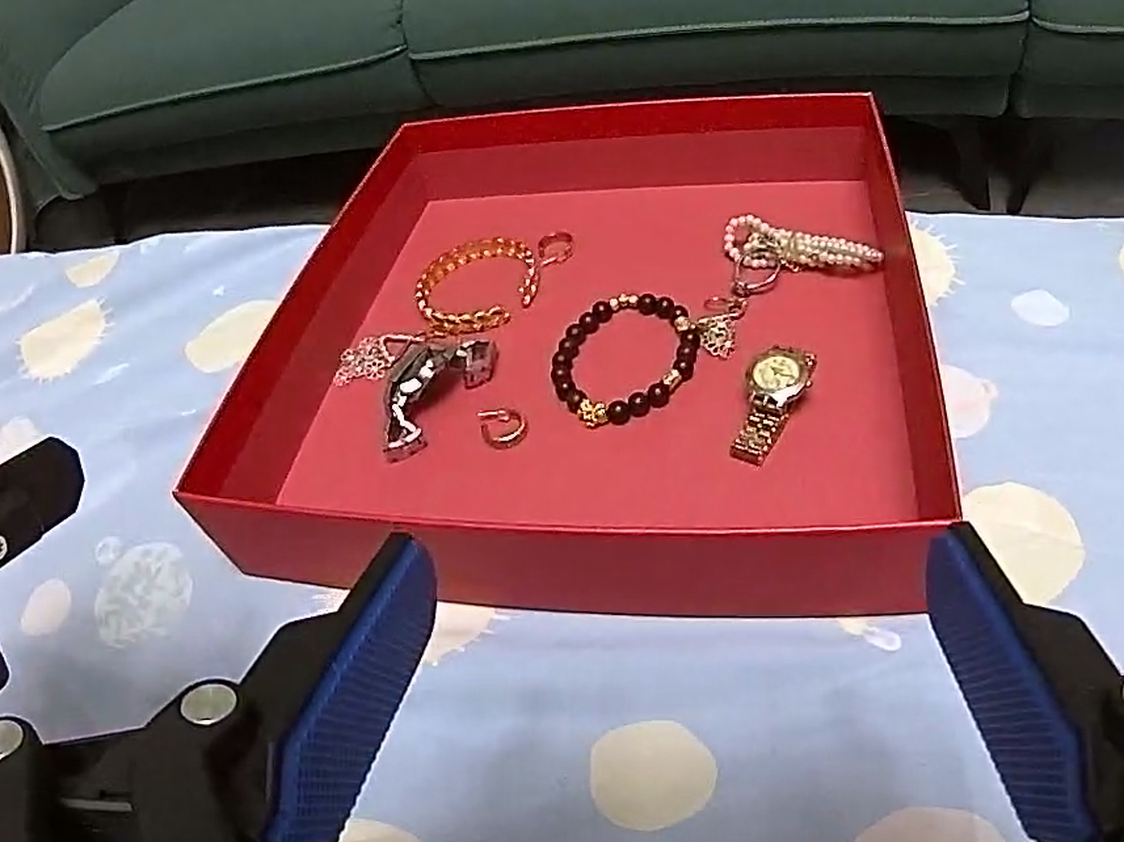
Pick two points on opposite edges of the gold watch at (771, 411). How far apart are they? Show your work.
Real size ≈ 4.2 cm
Opposite edges: (762, 460), (785, 347)
Size in pixels = √((785 - 762)² + (460 - 347)²) = 115 px
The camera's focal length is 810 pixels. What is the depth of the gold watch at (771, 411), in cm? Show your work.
Distance from the camera = focal length · real size / size in pixels = 810 · 4.2 / 115 = 29.6 cm
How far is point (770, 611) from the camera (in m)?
0.224
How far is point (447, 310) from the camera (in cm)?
35.6
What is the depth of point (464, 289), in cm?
36.5
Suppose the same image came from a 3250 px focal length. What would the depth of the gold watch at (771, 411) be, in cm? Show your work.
Distance from the camera = focal length · real size / size in pixels = 3250 · 4.2 / 115 = 118.7 cm
